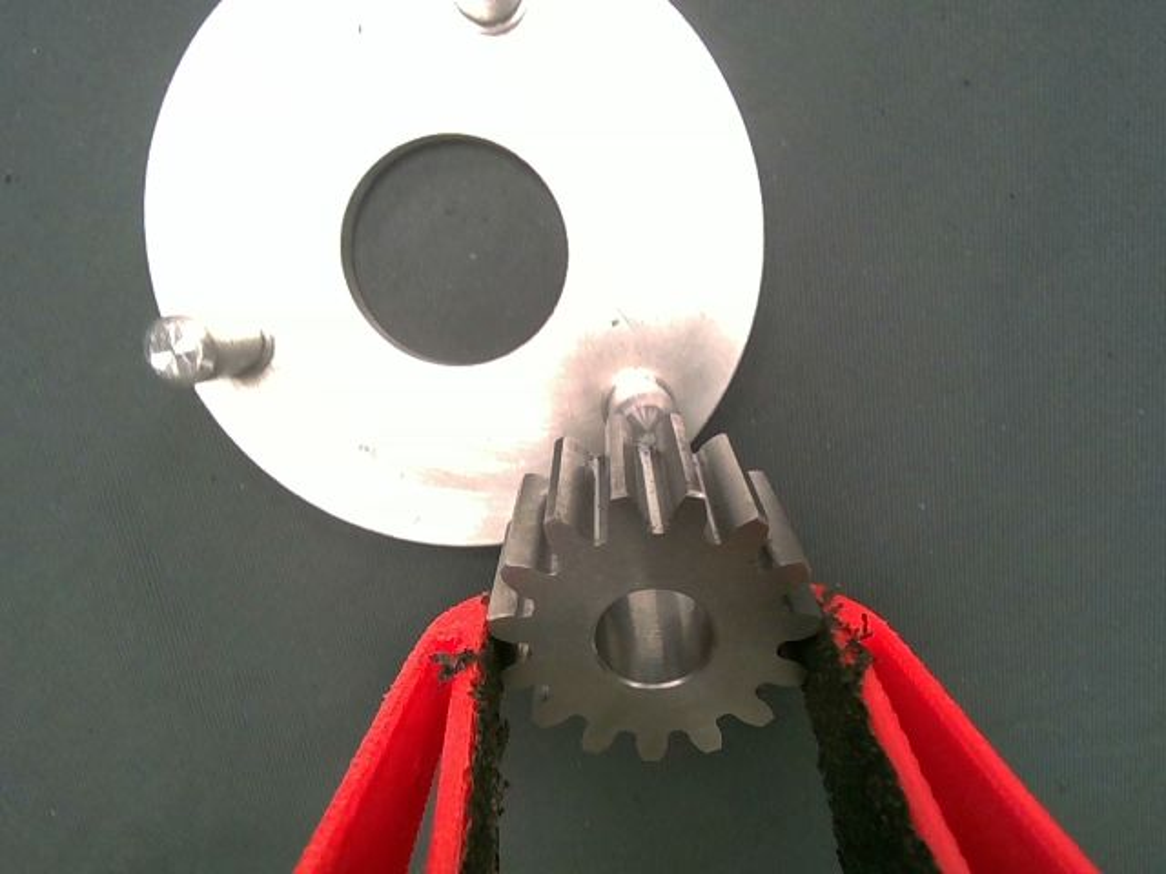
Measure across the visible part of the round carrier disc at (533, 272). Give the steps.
Real size ≈ 13.8 cm
Endpoints: (152, 272), (760, 272)
Size in pixels = 760 - 152 = 608 px
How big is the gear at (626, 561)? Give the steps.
Real size ≈ 4.7 cm
Endpoints: (565, 439), (719, 745)
Size in pixels = √((719 - 565)² + (745 - 439)²) = 343 px
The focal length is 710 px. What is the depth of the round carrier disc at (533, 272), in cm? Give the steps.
Depth = focal length · real size / size in pixels = 710 · 13.8 / 608 = 16.1 cm
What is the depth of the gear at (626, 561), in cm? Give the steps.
Depth = focal length · real size / size in pixels = 710 · 4.7 / 343 = 9.7 cm
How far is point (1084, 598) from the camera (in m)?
0.184
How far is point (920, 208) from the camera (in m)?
0.160
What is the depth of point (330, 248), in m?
0.156
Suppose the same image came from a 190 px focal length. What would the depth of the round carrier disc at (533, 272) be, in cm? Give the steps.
Depth = focal length · real size / size in pixels = 190 · 13.8 / 608 = 4.3 cm
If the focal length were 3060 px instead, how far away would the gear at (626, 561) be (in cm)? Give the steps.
Depth = focal length · real size / size in pixels = 3060 · 4.7 / 343 = 41.9 cm
